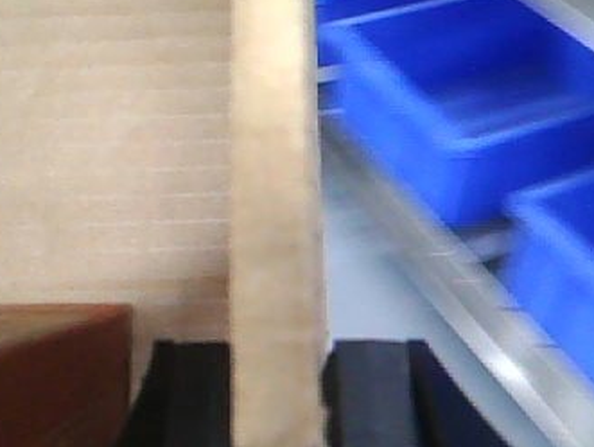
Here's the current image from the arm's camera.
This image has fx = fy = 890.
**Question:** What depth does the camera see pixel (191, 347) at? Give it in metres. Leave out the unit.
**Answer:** 0.108

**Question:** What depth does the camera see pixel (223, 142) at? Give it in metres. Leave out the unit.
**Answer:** 0.266

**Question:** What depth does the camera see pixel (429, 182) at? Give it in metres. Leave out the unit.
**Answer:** 1.042

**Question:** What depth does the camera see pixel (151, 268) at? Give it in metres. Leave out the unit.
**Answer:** 0.267

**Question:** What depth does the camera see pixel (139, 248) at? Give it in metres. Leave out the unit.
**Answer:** 0.268

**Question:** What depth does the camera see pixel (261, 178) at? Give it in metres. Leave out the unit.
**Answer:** 0.082

